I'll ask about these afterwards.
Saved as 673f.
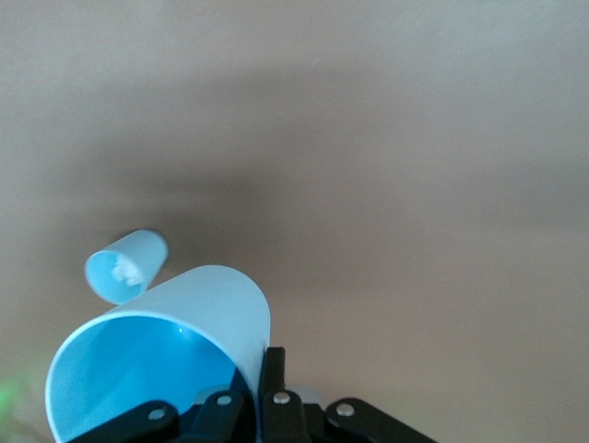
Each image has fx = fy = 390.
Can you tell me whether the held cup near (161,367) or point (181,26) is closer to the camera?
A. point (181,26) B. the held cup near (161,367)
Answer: B
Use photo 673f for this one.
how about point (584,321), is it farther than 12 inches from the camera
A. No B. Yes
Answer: B
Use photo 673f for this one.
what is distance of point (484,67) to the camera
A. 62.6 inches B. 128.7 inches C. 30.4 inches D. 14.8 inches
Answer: D
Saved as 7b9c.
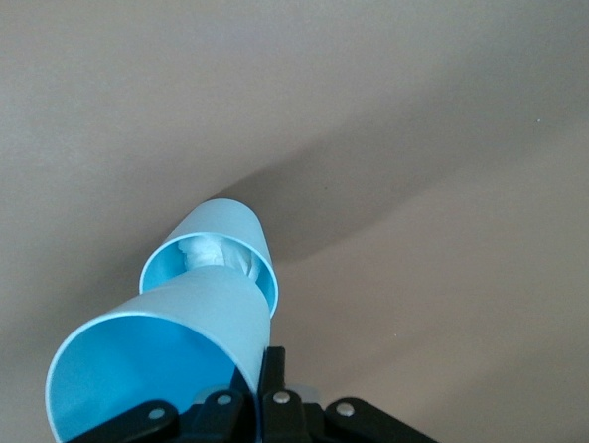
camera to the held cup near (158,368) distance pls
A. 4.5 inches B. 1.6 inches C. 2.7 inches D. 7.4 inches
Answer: D
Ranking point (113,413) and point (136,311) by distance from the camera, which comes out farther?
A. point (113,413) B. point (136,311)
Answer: A
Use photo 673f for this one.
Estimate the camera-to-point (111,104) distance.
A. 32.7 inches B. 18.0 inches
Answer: B
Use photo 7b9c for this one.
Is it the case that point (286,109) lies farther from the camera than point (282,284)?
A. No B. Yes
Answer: A
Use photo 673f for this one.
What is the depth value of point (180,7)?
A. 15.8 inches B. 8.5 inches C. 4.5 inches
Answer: A
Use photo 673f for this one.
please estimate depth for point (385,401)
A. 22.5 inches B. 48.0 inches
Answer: A
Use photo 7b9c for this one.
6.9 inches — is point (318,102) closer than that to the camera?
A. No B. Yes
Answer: A
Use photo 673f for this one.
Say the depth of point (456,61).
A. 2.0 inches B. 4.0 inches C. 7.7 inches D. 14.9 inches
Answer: D
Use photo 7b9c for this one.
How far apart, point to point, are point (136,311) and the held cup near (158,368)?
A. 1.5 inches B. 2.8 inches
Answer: B
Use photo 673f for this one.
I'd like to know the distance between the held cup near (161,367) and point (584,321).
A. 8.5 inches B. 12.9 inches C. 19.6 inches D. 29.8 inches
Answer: C
